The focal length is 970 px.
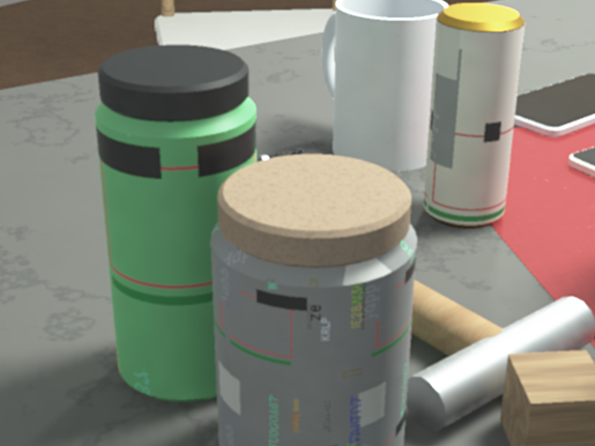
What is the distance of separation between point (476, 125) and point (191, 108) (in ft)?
0.80

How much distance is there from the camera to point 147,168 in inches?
15.66

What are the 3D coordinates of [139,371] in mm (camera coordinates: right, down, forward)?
(-72, 68, 448)

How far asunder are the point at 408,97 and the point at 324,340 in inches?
13.78

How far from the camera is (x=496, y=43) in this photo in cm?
55.8

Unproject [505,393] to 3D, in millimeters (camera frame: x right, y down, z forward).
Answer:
(94, 77, 433)

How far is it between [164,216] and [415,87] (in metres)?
0.31

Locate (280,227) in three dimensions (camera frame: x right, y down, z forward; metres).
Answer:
(-0.006, 0.001, 0.344)

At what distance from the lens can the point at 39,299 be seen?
53.8 cm

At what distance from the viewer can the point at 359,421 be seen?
377mm

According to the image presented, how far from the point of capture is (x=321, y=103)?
0.83m

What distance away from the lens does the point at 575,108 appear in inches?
31.44

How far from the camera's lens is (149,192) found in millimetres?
403

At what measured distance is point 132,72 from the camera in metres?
0.40

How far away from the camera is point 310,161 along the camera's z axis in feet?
1.30
